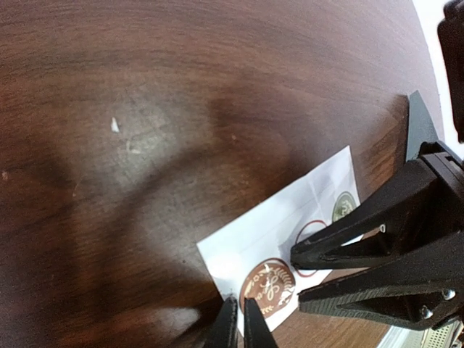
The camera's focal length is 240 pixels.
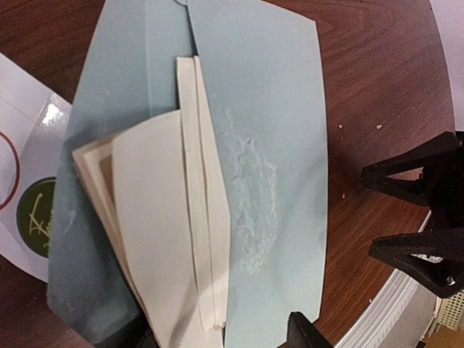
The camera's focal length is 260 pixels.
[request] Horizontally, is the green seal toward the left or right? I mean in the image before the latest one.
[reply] right
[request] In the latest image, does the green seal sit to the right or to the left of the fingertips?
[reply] left
